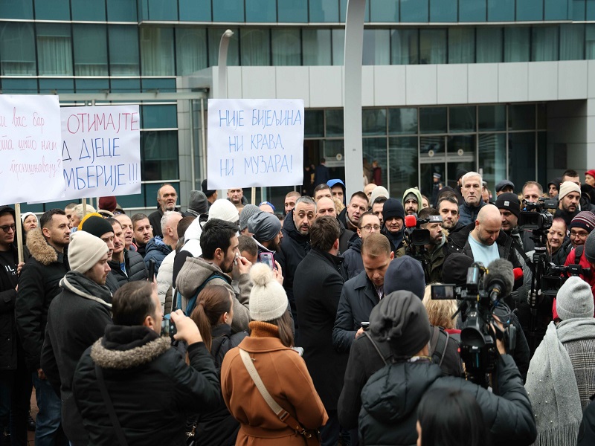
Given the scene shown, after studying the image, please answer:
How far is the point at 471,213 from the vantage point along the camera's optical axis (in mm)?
8766

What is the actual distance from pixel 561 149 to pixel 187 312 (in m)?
25.3

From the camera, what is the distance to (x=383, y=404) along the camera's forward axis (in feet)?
9.94

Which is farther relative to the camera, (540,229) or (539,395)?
(540,229)

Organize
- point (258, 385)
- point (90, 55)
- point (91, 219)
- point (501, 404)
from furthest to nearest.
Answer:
1. point (90, 55)
2. point (91, 219)
3. point (258, 385)
4. point (501, 404)

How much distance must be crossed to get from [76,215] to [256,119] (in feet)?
7.86

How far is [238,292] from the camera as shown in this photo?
5.26 meters

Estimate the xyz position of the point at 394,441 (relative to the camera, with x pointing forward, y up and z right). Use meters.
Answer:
(3.09, -0.93, 0.41)

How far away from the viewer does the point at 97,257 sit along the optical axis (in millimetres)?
4559

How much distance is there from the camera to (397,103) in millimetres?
24766

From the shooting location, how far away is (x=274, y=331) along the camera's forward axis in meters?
3.88

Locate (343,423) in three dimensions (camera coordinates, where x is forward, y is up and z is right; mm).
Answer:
(3584, -988, 229)

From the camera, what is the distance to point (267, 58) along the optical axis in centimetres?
2628

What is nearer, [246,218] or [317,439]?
[317,439]

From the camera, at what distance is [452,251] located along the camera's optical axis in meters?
6.45

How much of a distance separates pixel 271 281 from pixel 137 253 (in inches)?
125

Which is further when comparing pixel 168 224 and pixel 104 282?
pixel 168 224

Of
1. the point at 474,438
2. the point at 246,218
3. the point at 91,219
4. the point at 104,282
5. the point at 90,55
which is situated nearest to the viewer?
the point at 474,438

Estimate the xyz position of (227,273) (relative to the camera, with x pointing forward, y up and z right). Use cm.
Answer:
(525, -37, -51)

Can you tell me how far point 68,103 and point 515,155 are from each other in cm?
1639

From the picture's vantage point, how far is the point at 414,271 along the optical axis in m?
3.95

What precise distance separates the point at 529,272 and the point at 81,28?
2216 centimetres

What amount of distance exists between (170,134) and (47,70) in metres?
4.72
